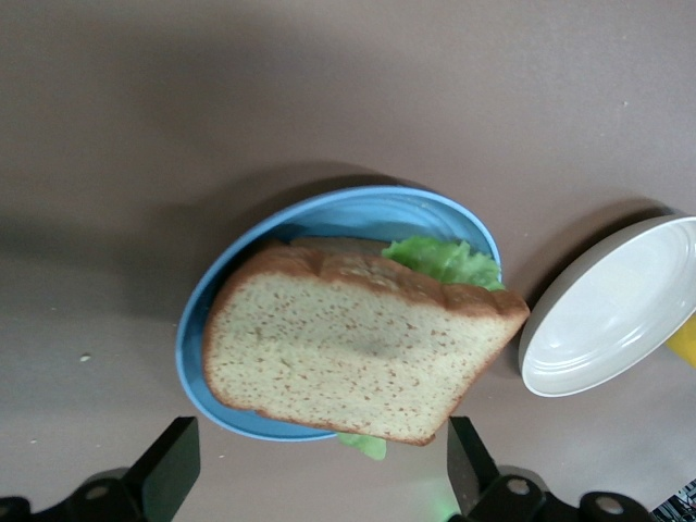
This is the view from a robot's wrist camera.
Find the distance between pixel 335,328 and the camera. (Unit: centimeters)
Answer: 20.7 cm
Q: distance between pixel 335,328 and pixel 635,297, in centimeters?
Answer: 32.6 cm
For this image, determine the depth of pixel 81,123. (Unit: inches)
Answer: 6.5 in
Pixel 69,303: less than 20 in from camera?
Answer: yes
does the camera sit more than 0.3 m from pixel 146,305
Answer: no
